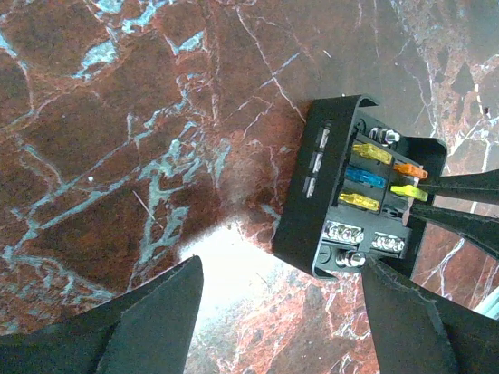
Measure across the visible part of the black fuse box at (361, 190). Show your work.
Real size ≈ 8.0 cm
Edge pixels: (339, 271), (381, 122)
Size in pixels = √((381 − 339)² + (271 − 122)²) = 155 px
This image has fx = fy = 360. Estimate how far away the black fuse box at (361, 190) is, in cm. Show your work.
Depth = focal length × real size / size in pixels = 360 × 8.0 / 155 = 18.6 cm
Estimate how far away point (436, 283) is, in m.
0.30
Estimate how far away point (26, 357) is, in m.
0.05
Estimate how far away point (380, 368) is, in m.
0.12
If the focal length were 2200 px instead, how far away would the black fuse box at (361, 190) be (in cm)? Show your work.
Depth = focal length × real size / size in pixels = 2200 × 8.0 / 155 = 113.5 cm
